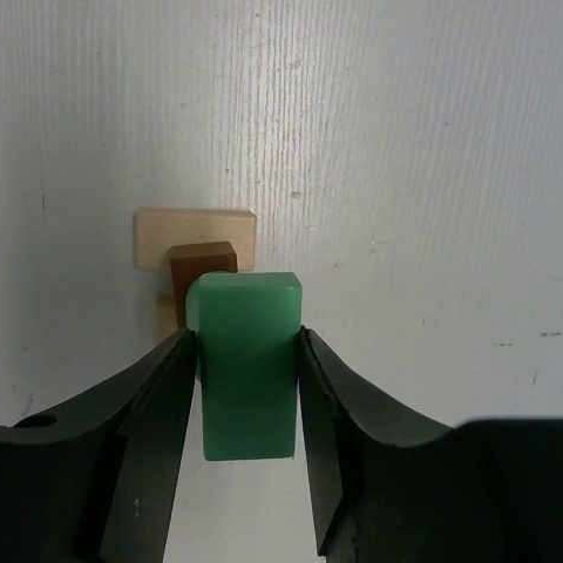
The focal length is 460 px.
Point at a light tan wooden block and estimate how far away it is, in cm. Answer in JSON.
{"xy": [162, 229], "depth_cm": 22.8}
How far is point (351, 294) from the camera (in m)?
0.269
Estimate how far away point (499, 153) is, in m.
0.260
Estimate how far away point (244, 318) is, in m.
0.136
